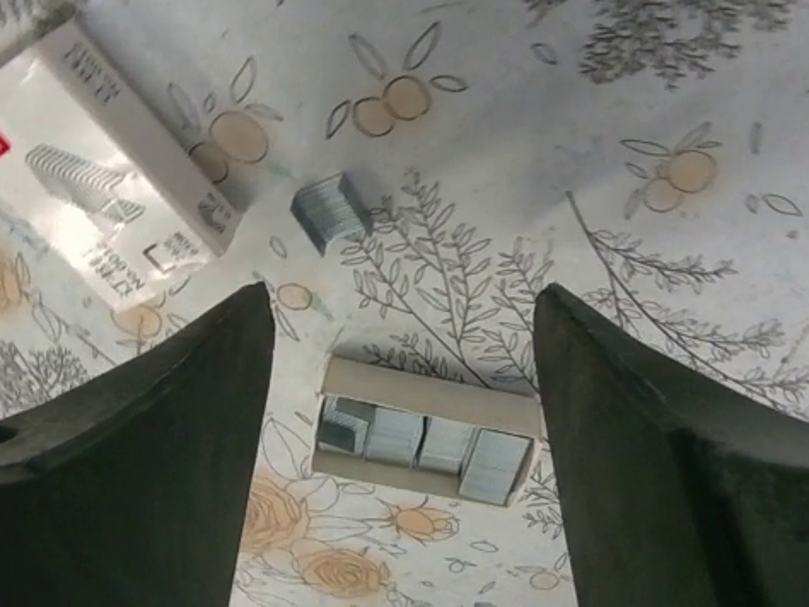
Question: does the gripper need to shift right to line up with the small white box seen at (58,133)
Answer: no

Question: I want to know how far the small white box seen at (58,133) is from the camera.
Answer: Looks like 14.0 centimeters.

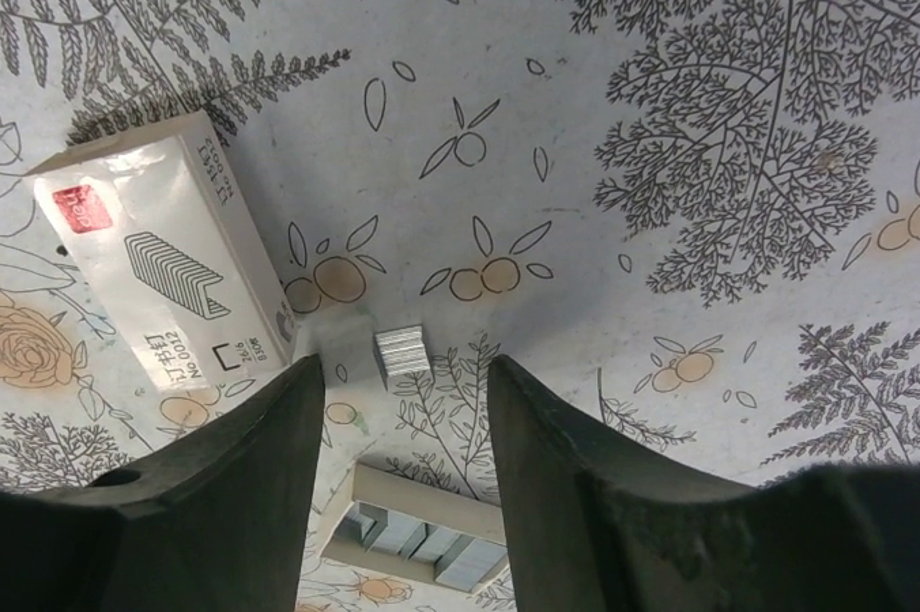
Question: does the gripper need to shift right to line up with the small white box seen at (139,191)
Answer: no

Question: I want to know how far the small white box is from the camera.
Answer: Looks like 10.4 centimeters.

